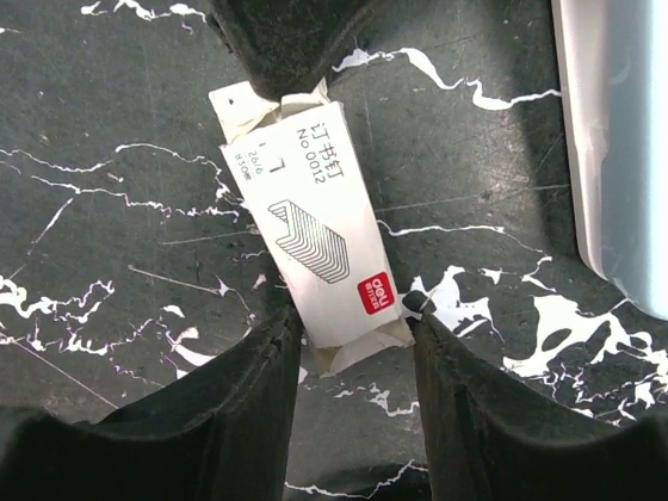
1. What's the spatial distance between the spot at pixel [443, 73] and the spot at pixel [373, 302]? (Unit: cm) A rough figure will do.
Approx. 6 cm.
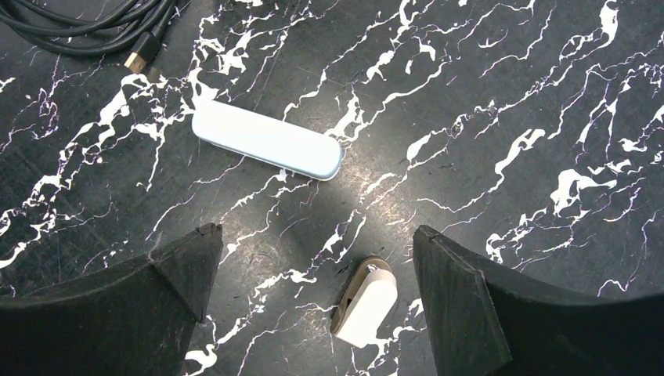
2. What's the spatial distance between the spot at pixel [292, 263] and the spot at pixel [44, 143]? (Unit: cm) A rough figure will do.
Approx. 21 cm.
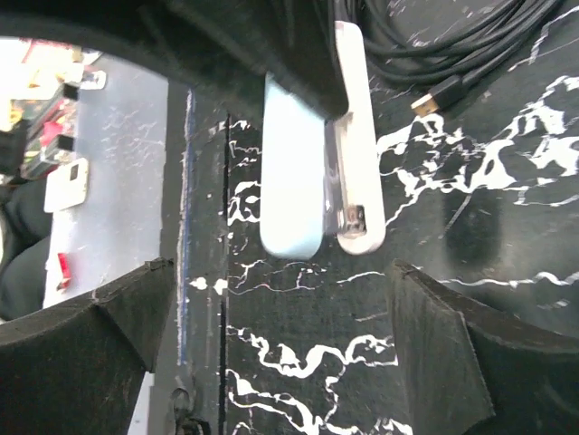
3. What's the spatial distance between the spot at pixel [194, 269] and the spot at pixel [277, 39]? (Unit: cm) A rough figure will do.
Approx. 32 cm.
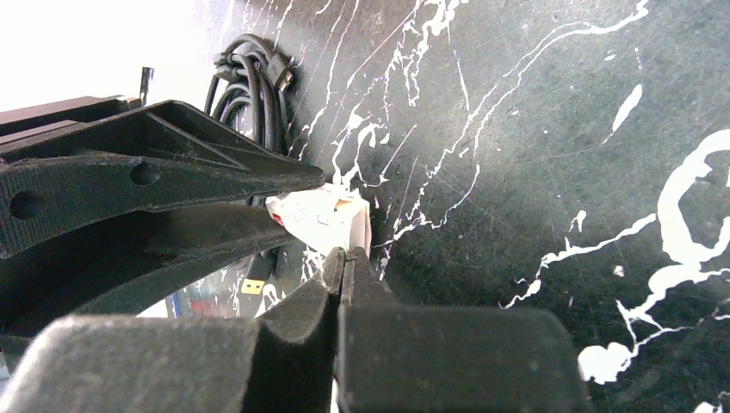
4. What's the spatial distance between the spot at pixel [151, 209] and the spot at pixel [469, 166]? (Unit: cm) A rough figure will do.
Approx. 11 cm.
